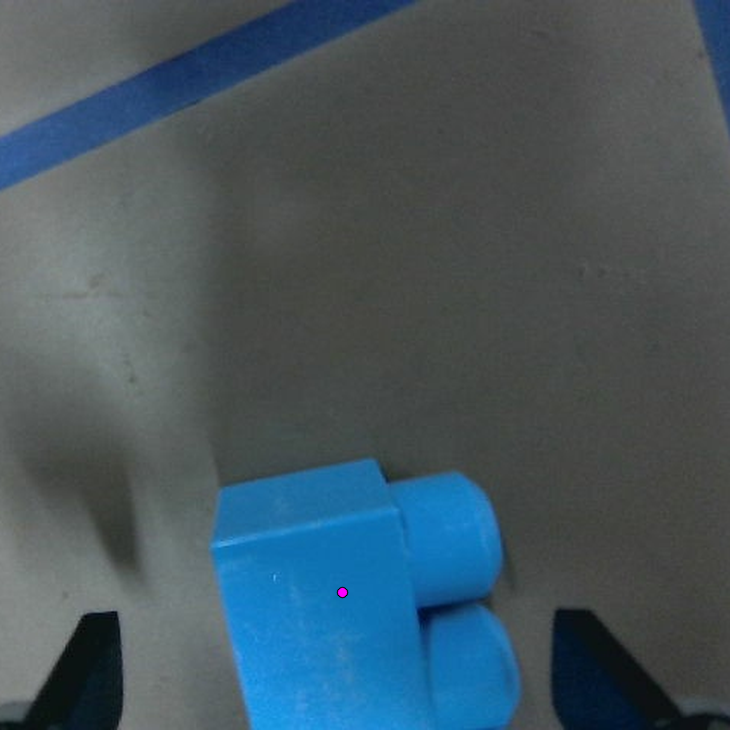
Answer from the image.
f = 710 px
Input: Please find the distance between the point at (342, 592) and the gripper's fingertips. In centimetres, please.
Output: approx. 2.5 cm
